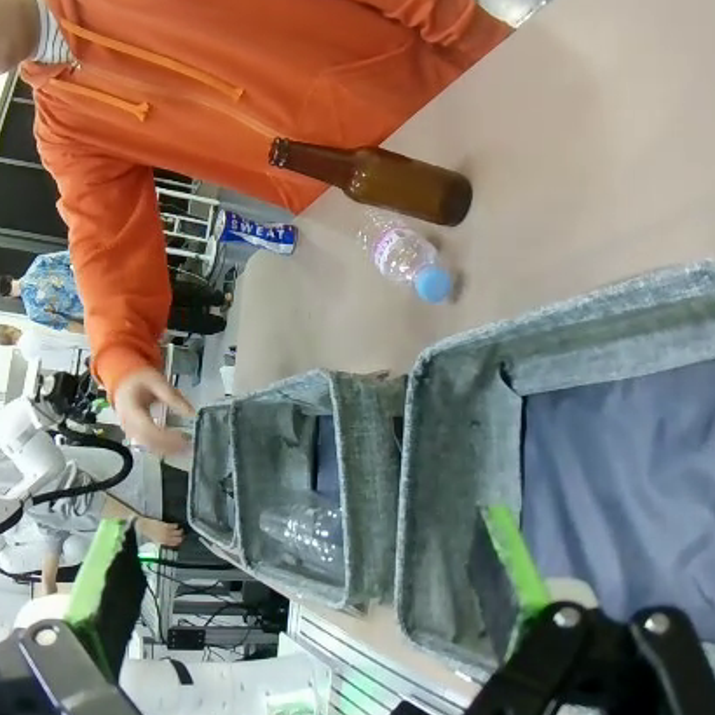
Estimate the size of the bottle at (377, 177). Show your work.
Real size ~ 19.1 cm
Opposite edges: (273, 149), (470, 202)
Size in pixels = sqrt((470 - 273)**2 + (202 - 149)**2) = 204 px
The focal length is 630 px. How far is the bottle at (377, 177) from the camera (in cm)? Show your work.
Depth = focal length * real size / size in pixels = 630 * 19.1 / 204 = 59.0 cm
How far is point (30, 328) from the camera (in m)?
5.11
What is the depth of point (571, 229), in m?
0.44
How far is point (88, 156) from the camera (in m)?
0.89
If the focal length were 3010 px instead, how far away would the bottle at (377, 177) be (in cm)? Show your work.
Depth = focal length * real size / size in pixels = 3010 * 19.1 / 204 = 281.8 cm
